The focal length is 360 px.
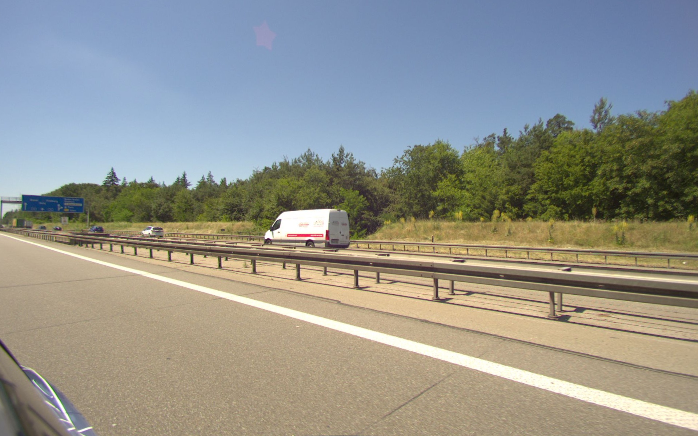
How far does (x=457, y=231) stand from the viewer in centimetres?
3058

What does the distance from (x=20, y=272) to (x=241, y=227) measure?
4529cm

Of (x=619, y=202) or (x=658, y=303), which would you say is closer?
(x=658, y=303)

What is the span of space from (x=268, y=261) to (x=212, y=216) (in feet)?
231

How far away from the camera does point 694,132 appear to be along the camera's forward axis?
31.2 meters

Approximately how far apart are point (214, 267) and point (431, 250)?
19783mm

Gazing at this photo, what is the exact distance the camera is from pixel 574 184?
3492cm

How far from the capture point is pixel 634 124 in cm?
3215

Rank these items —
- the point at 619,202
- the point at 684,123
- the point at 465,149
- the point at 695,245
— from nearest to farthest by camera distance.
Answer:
the point at 695,245 → the point at 684,123 → the point at 619,202 → the point at 465,149

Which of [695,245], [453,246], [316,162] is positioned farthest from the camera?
[316,162]

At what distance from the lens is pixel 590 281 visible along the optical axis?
5.04 meters

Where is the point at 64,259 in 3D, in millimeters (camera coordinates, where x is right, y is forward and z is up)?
(-12976, 16842, -1954)

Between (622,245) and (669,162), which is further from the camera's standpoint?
(669,162)

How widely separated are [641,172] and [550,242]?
13.9 m

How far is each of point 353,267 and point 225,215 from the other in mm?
66242

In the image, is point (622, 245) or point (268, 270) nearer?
point (268, 270)

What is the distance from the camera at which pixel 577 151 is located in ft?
125

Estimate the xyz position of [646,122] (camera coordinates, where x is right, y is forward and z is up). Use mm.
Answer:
(27142, 32472, 8157)

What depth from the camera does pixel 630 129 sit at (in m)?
32.1

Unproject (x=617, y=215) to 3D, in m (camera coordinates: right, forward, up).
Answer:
(25.02, 33.09, 0.13)

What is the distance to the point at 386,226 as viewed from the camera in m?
20.2

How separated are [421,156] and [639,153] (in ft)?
75.9

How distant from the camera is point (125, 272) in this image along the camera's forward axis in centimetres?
1181
